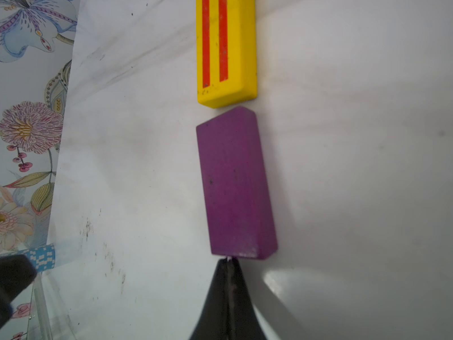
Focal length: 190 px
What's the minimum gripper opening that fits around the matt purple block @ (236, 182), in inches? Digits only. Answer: 1.1
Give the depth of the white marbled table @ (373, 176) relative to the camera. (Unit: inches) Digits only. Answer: 2.5
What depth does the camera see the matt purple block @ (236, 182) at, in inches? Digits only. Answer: 3.1
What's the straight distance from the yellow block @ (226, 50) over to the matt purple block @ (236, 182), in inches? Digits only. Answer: 2.2
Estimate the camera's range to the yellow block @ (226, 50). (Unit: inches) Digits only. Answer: 3.3
